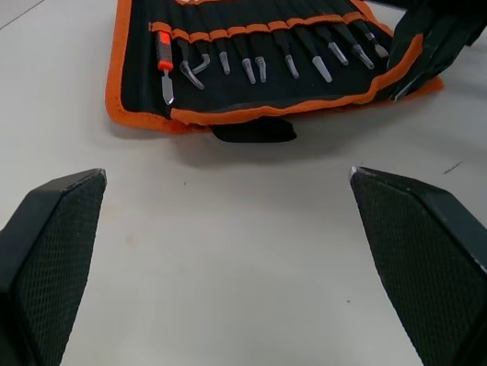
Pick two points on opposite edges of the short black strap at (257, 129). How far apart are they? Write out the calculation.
Real size ~ 4.4 cm
Edges: (212, 129), (294, 129)
Apparent size = 294 - 212 = 82 px
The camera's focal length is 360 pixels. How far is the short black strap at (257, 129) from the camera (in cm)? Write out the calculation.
Depth = focal length * real size / apparent size = 360 * 4.4 / 82 = 19.3 cm
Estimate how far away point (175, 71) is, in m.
0.24
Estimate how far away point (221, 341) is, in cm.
12.3
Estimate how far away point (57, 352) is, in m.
0.07
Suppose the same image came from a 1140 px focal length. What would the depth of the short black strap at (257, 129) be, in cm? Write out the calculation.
Depth = focal length * real size / apparent size = 1140 * 4.4 / 82 = 61.2 cm
